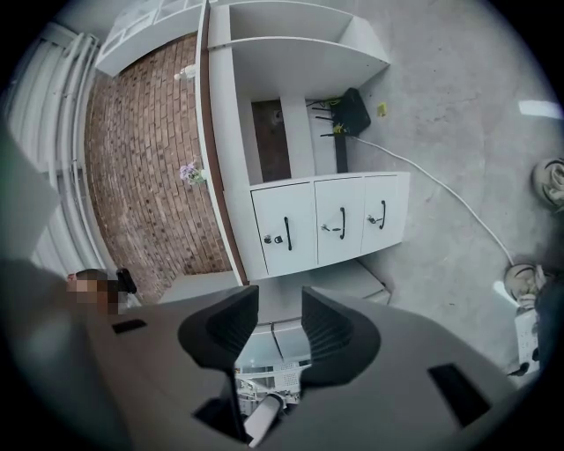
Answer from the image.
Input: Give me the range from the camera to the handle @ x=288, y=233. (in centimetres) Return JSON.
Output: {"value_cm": 40.1}
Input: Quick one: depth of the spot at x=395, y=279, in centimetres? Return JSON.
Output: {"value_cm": 54.4}
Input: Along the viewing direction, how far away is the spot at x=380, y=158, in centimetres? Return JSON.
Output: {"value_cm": 55.2}
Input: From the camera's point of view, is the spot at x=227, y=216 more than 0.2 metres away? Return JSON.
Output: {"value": true}
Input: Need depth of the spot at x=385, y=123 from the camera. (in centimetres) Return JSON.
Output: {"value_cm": 44.4}
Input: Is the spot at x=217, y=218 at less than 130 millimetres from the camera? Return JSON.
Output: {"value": false}
